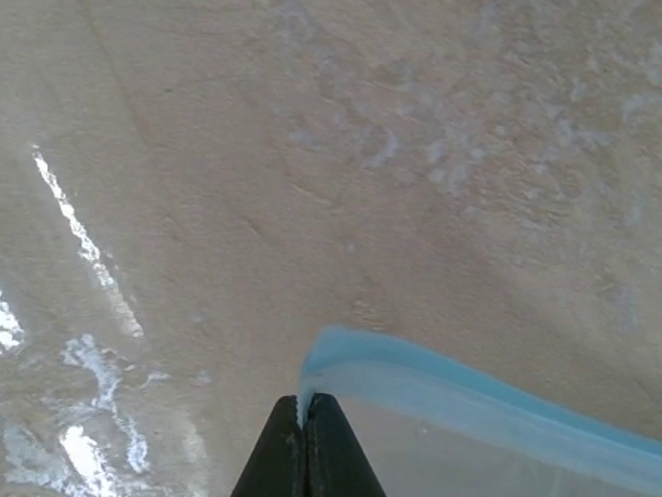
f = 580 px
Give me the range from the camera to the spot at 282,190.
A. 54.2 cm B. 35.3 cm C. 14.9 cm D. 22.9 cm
C. 14.9 cm
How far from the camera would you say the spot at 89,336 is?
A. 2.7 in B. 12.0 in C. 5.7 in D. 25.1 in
C. 5.7 in
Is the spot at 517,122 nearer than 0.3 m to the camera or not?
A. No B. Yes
B. Yes
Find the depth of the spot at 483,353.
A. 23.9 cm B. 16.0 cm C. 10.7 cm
B. 16.0 cm
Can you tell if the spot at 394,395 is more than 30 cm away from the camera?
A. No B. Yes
A. No
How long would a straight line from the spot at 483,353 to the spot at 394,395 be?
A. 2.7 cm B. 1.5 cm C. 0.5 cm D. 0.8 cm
A. 2.7 cm
